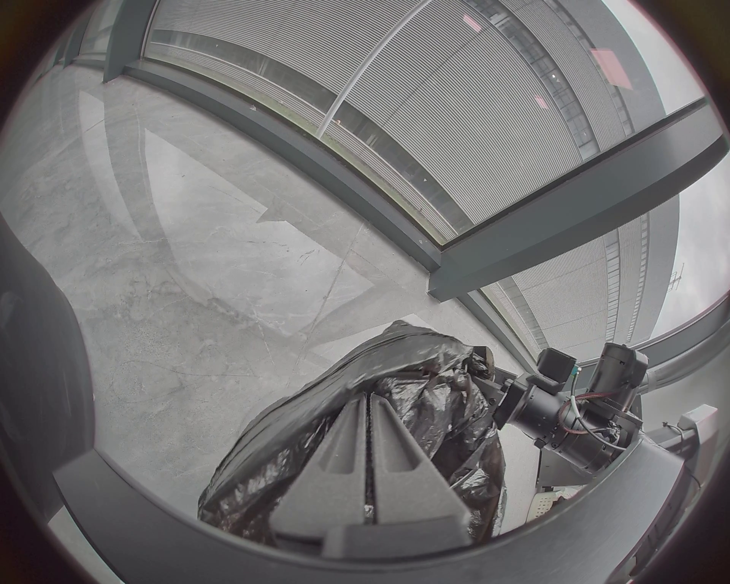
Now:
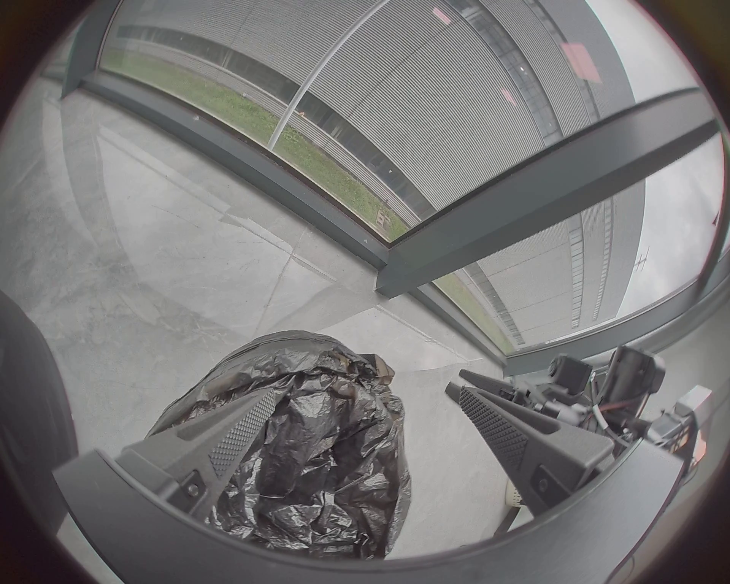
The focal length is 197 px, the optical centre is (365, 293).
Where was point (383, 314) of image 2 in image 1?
[434, 317]
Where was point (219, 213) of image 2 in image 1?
[279, 201]
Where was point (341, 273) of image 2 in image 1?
[397, 272]
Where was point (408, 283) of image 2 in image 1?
[459, 287]
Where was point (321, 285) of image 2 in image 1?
[378, 282]
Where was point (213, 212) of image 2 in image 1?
[273, 199]
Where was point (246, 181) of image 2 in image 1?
[304, 173]
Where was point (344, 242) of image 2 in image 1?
[399, 241]
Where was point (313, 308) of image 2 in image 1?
[371, 305]
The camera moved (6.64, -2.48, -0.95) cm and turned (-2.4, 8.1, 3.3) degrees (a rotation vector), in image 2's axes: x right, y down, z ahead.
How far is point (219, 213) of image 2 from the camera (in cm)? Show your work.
In image 1: (279, 201)
Lens distortion: too large to triangulate
Estimated depth ≈ 32.6 cm
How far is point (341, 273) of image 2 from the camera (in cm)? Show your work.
In image 1: (397, 272)
Lens distortion: small
Without the rotation = (397, 272) rotated by (2.4, -8.1, -3.3) degrees = (367, 263)
Parallax in x = 367 − 341 = 26 px
Pixels from centre = 367 − 365 = 2 px
Depth = (focal length × move right − pixels from centre × move ahead) / parallax = (197 × 6.64 − 2 × (-0.95)) / 26 = (1308.08 − (-1.9)) / 26 = 1309.98 / 26 = 50.4 cm
